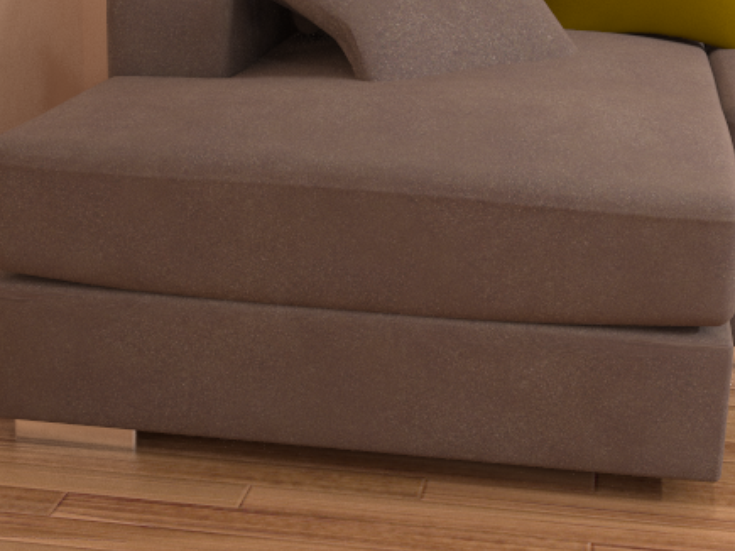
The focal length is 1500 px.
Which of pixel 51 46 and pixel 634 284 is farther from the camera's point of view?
pixel 51 46

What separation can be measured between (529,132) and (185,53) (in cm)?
86

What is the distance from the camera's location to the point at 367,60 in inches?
112

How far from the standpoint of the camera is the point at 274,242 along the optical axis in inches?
96.5

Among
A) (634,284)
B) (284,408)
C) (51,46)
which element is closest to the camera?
(634,284)

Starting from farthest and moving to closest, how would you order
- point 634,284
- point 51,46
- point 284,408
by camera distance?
point 51,46 → point 284,408 → point 634,284

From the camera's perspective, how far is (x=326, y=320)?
2.48 m

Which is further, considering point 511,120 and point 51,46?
point 51,46

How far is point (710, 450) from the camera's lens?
2.44 m

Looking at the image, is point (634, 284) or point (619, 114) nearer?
point (634, 284)

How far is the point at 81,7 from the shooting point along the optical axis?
180 inches

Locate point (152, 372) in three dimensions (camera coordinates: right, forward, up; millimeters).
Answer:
(-363, 2567, -164)

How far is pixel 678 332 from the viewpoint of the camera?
2419 millimetres

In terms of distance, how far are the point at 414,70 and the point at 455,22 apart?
181mm

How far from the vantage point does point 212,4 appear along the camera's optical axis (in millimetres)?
3015

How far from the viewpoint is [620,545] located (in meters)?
2.37

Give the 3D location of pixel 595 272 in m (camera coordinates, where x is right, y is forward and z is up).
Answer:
(0.36, 2.37, 0.00)

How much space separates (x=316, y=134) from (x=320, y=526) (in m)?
0.64

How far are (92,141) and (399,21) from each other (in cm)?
70

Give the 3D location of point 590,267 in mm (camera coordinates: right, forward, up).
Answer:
(355, 2372, 12)

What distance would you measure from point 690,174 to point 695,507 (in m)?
0.55

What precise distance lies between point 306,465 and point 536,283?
536 millimetres

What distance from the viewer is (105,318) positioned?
255cm
